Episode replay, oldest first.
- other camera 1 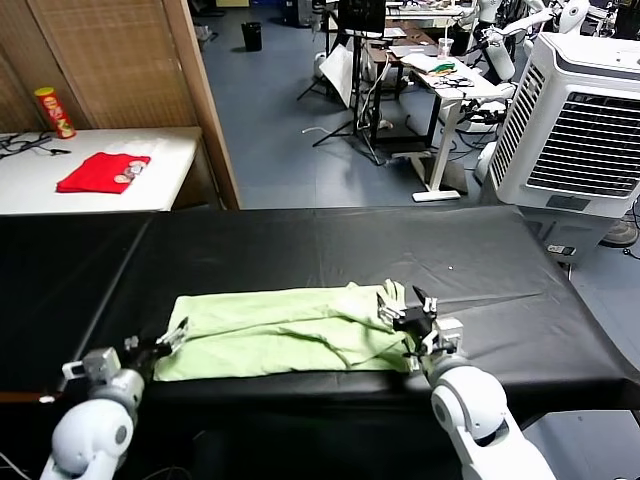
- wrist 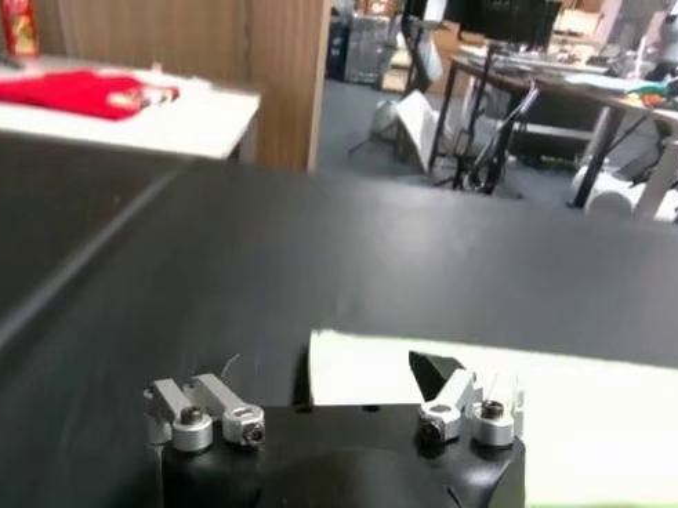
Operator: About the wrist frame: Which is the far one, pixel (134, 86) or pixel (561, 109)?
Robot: pixel (561, 109)
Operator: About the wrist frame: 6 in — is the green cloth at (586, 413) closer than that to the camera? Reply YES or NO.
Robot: NO
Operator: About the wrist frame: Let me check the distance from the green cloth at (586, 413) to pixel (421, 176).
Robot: ~116.9 in
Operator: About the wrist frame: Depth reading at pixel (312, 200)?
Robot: ~19.9 in
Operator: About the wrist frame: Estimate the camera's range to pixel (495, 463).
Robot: ~6.0 in
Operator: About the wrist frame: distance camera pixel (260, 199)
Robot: ~19.3 in
